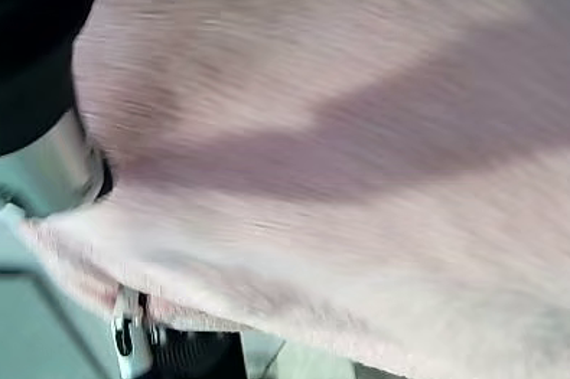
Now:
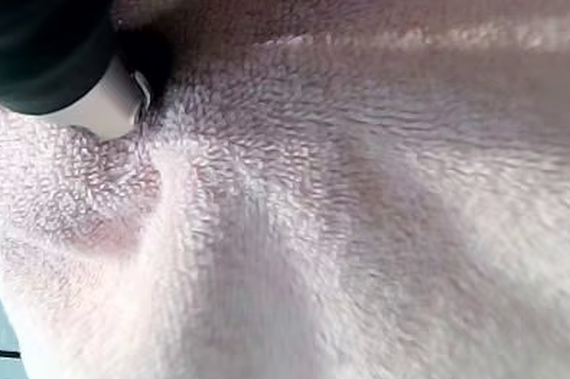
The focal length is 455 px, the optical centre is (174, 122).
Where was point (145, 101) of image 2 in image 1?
moved
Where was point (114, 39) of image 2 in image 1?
moved
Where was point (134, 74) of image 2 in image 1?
moved
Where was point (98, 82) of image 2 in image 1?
moved
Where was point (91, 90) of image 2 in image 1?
moved
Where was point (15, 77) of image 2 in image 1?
on the gripper
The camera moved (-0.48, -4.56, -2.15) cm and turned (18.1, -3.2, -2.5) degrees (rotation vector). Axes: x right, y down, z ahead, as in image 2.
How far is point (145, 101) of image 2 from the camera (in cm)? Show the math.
In image 1: it moved, so can't triangulate
Depth by eye ≈ 9.2 cm
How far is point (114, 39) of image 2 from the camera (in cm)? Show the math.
In image 1: it moved, so can't triangulate
Depth by eye ≈ 9.3 cm
